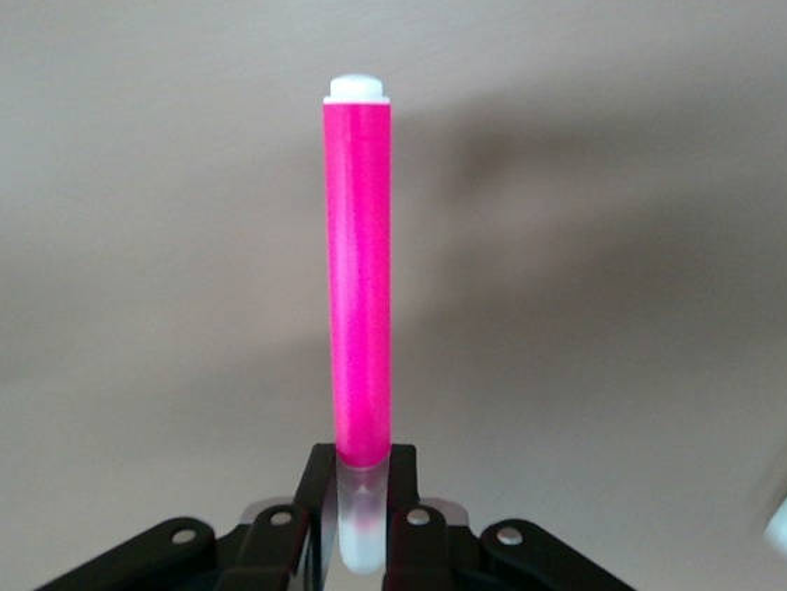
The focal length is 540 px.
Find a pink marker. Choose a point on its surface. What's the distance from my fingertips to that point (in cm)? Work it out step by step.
Where the fingertips would meet: at (362, 477), depth ≈ 16.4 cm
Pink marker: at (360, 282), depth ≈ 12.9 cm
Ahead = object depth - fingertip depth = 12.9 - 16.4 = -3.5 cm
Right of the fingertips ≈ 0.2 cm
Down from the fingertips ≈ -6.0 cm
Total distance = sqrt(ahead^2 + right^2 + down^2) = sqrt((-3.5)^2 + 0.2^2 + (-6.0)^2) = 6.9 cm
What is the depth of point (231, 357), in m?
0.252
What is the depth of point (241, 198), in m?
0.223
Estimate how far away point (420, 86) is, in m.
0.199
